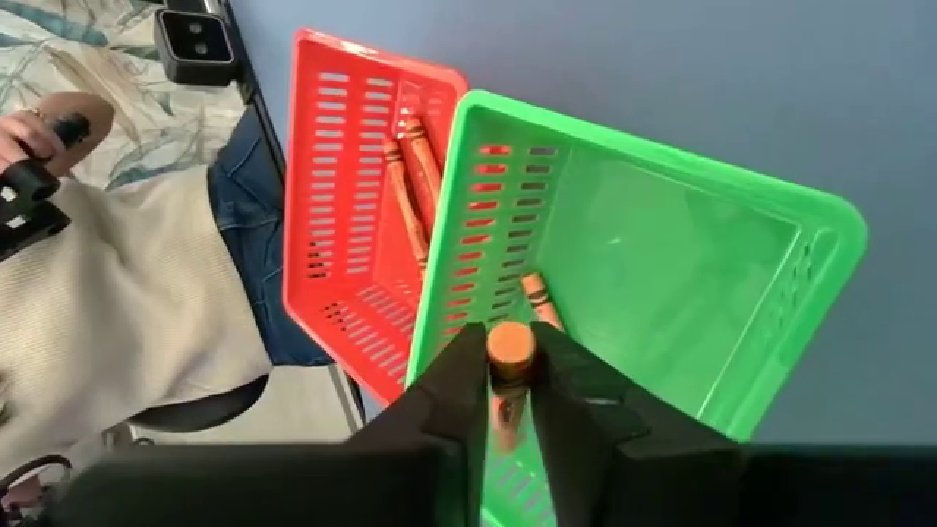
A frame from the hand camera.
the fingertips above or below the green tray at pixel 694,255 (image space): below
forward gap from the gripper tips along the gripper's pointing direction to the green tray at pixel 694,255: 0.063 m
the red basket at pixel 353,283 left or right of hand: left
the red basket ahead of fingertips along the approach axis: 0.176 m
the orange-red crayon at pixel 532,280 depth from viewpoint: 0.210 m
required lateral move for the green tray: right
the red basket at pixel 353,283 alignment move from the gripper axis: 0.081 m to the left, 0.060 m down
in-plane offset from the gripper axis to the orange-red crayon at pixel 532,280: 0.018 m to the right, 0.026 m down
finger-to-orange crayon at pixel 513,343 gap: 0.016 m
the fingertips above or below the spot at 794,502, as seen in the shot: above
